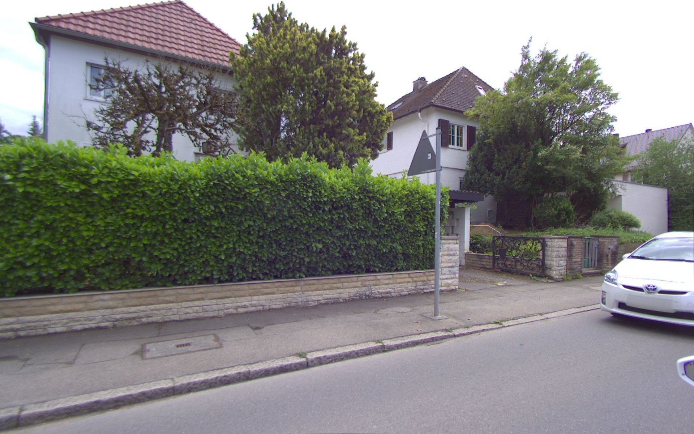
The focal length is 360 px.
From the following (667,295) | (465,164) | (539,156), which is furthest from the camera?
(465,164)

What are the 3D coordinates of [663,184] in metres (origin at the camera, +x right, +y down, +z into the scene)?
(20.62, -2.19, 23.39)

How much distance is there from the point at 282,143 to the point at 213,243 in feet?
18.3

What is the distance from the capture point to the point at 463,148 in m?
19.4

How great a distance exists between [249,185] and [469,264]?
8.88 metres

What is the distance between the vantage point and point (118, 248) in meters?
4.62

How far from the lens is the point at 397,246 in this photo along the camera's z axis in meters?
6.98

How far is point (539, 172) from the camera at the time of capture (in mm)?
14347

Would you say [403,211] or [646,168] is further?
[646,168]

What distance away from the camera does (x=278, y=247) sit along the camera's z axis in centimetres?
582

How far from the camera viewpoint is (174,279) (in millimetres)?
5110

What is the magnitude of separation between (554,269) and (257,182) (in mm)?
8510

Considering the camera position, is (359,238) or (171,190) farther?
(359,238)

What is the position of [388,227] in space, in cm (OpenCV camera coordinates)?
(73, 14, 683)

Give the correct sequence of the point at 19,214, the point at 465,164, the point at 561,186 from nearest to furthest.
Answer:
the point at 19,214 < the point at 561,186 < the point at 465,164

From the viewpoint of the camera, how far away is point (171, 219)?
4846 mm

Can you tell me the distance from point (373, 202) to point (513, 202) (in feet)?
51.5

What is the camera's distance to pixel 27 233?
4215mm

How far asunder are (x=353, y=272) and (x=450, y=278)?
243cm

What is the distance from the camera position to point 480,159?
16522 millimetres

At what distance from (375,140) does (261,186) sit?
6.54 meters

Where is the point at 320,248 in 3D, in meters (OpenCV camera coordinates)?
(-0.51, 0.48, 6.16)

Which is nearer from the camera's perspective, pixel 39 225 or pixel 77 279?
pixel 39 225
